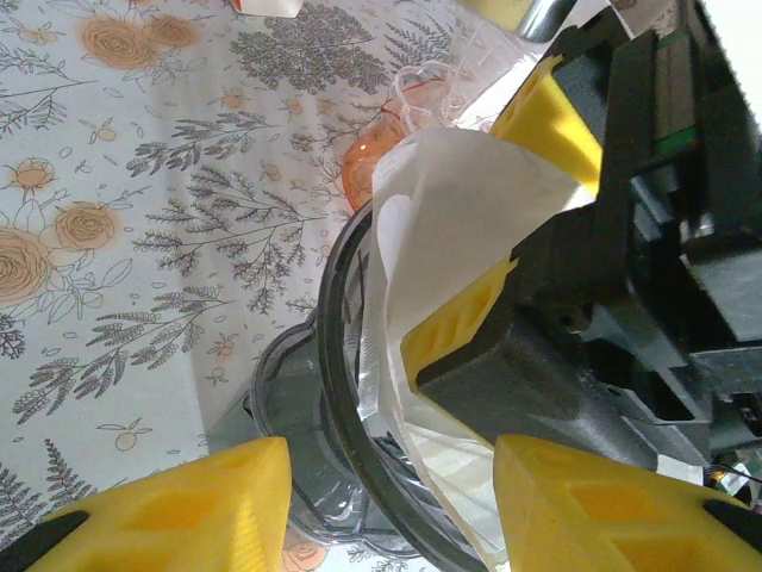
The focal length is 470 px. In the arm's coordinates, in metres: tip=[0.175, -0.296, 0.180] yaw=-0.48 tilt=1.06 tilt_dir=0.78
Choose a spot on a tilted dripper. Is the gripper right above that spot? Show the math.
Tilted dripper: at (297, 404)
Spot straight below the gripper: (391, 457)
Error right in the image ~ 0.000 m
Error up in the image ~ 0.028 m
Image right, in the arm's axes = (cos(yaw), sin(yaw)) = (cos(-0.48), sin(-0.48)) = (0.887, -0.462)
Image up, in the arm's axes = (-sin(yaw), cos(yaw)) = (0.462, 0.887)
Move = error right * image right + error up * image up = 0.000 * (0.887, -0.462) + 0.028 * (0.462, 0.887) = (0.013, 0.025) m
Goal = tip + move = (0.175, -0.296) + (0.013, 0.025) = (0.188, -0.271) m
Length of the move = sqrt(0.013**2 + 0.025**2) = 0.028 m
Lined up (within 0.02 m)? 0.028 >= 0.02, so no
